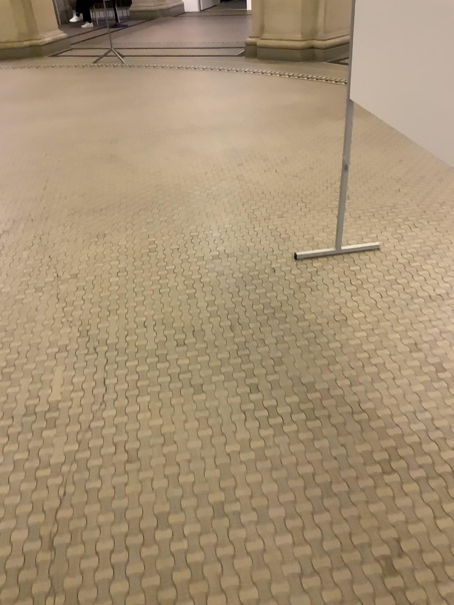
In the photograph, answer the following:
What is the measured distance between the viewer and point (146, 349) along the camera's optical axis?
6.51 ft

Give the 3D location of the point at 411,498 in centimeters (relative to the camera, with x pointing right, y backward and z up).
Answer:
(52, -140, -57)

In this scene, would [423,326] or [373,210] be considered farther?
[373,210]

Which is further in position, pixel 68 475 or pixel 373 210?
pixel 373 210

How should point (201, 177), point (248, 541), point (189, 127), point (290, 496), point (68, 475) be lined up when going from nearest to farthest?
point (248, 541)
point (290, 496)
point (68, 475)
point (201, 177)
point (189, 127)

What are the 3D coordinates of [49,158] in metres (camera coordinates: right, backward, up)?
(-1.39, -3.97, 1.09)

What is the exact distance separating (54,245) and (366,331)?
1.73 metres

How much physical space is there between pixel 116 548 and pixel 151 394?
555 mm

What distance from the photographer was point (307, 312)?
212 centimetres

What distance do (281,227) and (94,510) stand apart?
181 centimetres

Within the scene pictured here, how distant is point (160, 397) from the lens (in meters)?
1.77

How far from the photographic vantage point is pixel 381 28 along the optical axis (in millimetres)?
1683

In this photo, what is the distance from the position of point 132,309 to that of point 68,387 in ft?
1.61

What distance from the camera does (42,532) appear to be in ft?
4.57

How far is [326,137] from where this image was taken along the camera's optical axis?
4020 mm

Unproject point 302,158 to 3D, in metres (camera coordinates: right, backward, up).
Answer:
(0.56, -3.64, 1.00)

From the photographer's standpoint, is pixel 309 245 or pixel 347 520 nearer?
pixel 347 520

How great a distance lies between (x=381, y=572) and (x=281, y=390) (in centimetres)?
66

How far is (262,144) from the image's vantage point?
12.9ft

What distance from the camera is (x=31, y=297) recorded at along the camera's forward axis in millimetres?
2354

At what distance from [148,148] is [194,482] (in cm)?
307

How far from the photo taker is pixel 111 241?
2750 millimetres

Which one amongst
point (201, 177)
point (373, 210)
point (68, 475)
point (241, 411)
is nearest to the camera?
point (68, 475)
